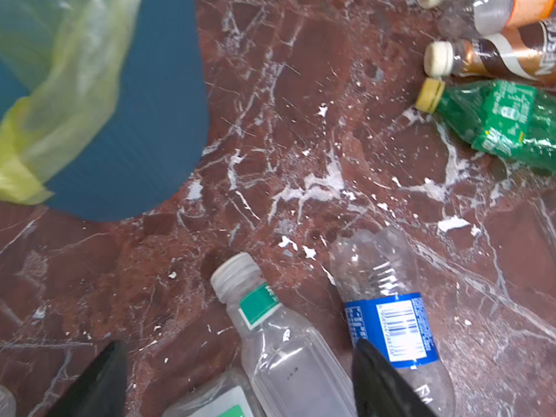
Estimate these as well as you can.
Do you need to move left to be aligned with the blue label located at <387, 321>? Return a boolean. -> false
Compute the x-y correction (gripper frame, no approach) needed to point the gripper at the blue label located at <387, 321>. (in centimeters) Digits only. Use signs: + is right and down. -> 10.2, 10.3
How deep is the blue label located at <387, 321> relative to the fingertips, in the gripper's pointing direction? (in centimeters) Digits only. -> 9.8
